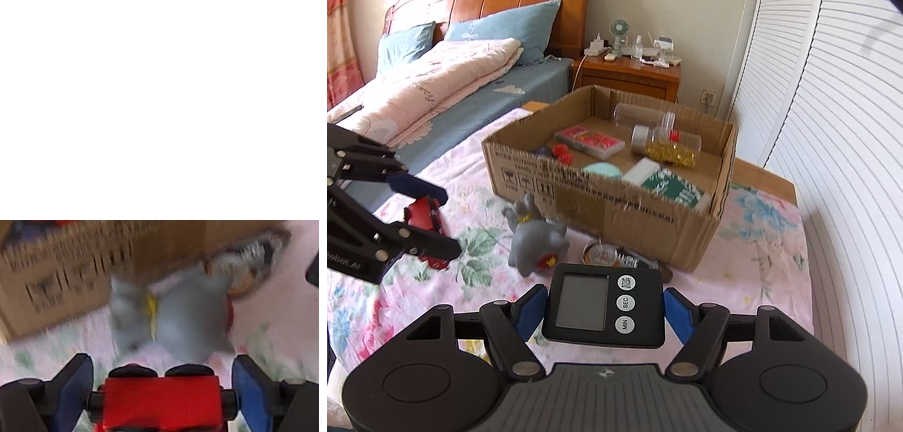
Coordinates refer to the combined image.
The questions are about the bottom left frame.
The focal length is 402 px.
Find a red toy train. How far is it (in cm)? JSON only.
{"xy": [161, 418], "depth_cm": 12.3}
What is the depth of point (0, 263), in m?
0.198
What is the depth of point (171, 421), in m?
0.123
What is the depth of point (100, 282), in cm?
25.2
